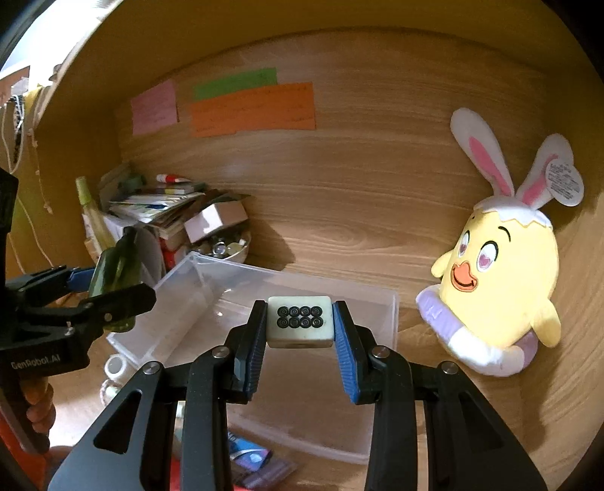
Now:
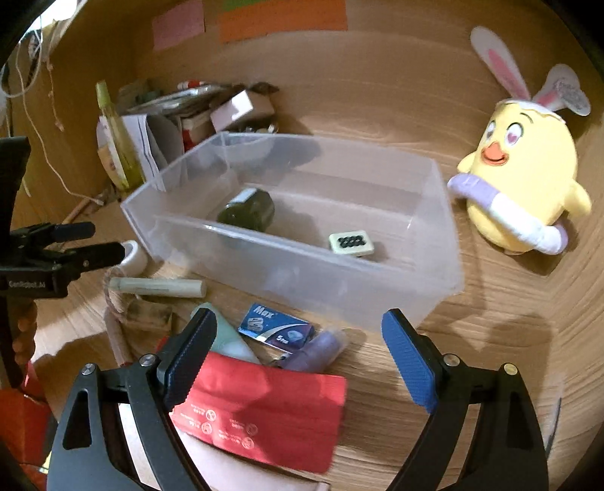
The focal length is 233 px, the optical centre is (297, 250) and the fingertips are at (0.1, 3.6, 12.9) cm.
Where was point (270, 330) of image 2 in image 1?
[236, 452]
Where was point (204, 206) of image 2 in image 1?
[183, 321]
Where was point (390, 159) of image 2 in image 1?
[353, 293]
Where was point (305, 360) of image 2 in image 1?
[260, 480]
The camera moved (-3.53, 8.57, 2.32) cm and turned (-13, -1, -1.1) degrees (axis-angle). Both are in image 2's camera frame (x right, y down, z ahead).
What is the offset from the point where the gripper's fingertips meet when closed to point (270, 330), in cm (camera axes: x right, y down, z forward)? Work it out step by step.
Same point in image 1: (236, 452)
Lens distortion: too large to triangulate
Depth ≈ 16.0 cm
Right of the camera ≈ -2.0 cm
Down from the camera ≈ 5.7 cm
From the fingertips = (right, down, depth) − fingertips = (-2.0, 5.7, 16.0) − (0.1, 3.6, 12.9) = (-2.1, 2.1, 3.1) cm
Between the fingers? no
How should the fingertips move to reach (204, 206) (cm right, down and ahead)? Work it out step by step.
Same point in image 1: (183, 321)
Lens distortion: too large to triangulate
Depth ≈ 26.3 cm
Right of the camera ≈ -11.4 cm
Down from the camera ≈ -5.4 cm
From the fingertips = (right, down, depth) − fingertips = (-11.4, -5.4, 26.3) − (0.1, 3.6, 12.9) = (-11.5, -9.0, 13.4) cm
Between the fingers? no
